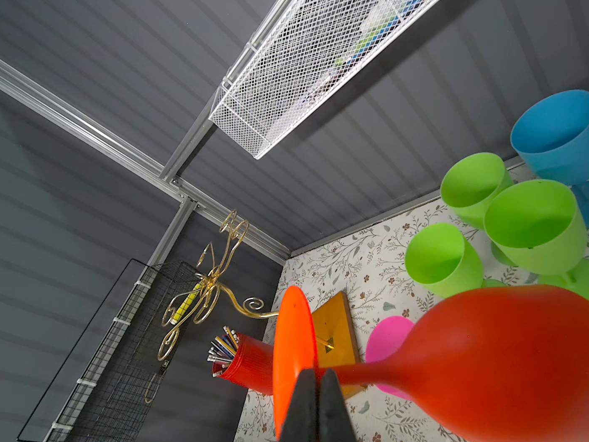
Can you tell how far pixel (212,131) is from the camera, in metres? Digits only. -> 0.699
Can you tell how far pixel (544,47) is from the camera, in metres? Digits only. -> 0.383
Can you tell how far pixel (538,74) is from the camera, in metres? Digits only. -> 0.411
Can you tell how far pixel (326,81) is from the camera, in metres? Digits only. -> 0.407
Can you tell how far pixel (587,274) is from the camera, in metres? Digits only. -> 0.334
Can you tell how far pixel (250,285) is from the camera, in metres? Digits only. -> 0.962
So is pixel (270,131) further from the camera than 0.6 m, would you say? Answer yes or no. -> no
